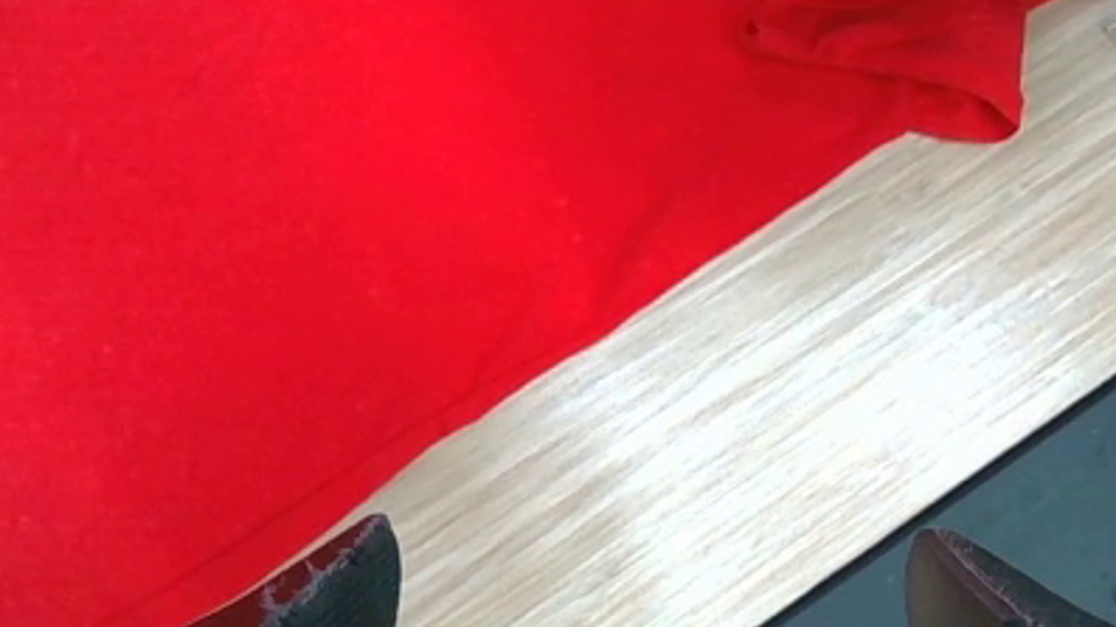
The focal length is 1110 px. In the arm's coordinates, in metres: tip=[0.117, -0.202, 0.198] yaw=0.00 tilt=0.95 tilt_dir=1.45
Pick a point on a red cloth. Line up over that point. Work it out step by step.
Red cloth: pixel (254, 97)
Spot straight below the gripper: (565, 517)
Offset right in the image ≈ -0.091 m
Offset up in the image ≈ 0.123 m
Image right, in the arm's axes = (cos(yaw), sin(yaw)) = (cos(0.00), sin(0.00)) = (1.000, 0.000)
Image up, in the arm's axes = (-sin(yaw), cos(yaw)) = (0.000, 1.000)
Move = offset right × image right + offset up × image up = -0.091 × (1.000, 0.000) + 0.123 × (0.000, 1.000) = (-0.091, 0.123) m
New position = tip + move = (0.117, -0.202) + (-0.091, 0.123) = (0.026, -0.079) m
Length of the move = √((-0.091)² + 0.123²) = 0.153 m
Lined up before moving (within 0.02 m)? 0.153 ≥ 0.02, so no
